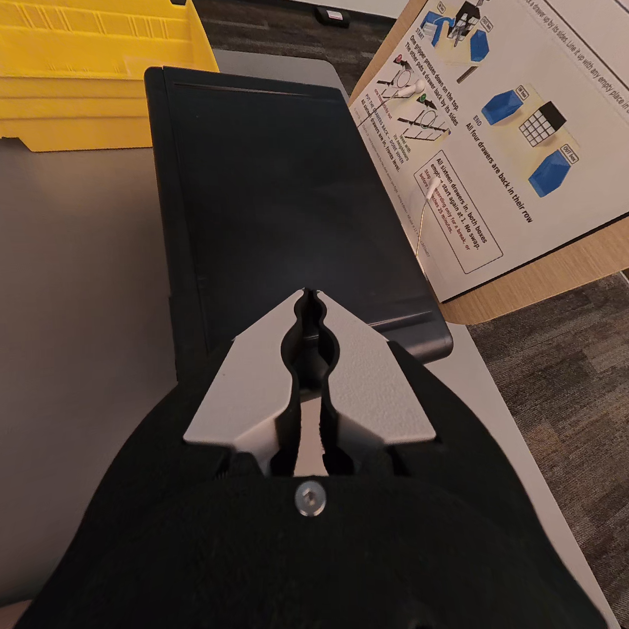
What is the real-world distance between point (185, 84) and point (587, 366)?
6.754 feet

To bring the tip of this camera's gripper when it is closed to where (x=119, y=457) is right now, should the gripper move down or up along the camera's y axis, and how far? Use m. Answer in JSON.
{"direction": "down", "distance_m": 0.046}

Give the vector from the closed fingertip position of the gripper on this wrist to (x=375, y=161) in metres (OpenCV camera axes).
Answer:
(0.076, -0.173, 0.167)

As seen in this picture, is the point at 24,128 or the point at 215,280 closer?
the point at 215,280

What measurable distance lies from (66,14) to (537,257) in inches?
27.87

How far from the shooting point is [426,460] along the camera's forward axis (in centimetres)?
6.0

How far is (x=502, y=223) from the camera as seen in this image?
0.229 m

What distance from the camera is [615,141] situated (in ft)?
0.577

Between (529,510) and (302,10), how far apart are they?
3340 millimetres

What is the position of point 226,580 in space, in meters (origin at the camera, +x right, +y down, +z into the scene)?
(-0.014, 0.041, 0.041)

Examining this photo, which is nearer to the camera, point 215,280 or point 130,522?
point 130,522

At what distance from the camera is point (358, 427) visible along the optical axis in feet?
0.221

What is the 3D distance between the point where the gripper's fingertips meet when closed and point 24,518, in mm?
347

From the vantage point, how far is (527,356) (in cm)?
137.2

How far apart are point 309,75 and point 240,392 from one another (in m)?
0.776

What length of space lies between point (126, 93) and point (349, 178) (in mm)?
366

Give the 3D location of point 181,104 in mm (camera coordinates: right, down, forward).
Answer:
(-95, -149, 188)

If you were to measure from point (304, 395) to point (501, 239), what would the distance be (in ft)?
0.720

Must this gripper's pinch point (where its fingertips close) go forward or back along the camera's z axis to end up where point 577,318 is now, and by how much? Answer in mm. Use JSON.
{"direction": "forward", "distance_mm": 1413}

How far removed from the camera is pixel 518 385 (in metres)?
1.290

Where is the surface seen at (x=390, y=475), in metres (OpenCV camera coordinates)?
(0.016, 0.035, 0.057)

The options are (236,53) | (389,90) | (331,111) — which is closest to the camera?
(331,111)

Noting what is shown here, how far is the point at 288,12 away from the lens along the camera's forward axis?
213.2 cm

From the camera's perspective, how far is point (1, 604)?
0.223m

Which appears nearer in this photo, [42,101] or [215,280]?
[215,280]

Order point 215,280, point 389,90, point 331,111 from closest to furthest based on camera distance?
point 215,280 → point 331,111 → point 389,90

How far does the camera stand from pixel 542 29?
200 millimetres
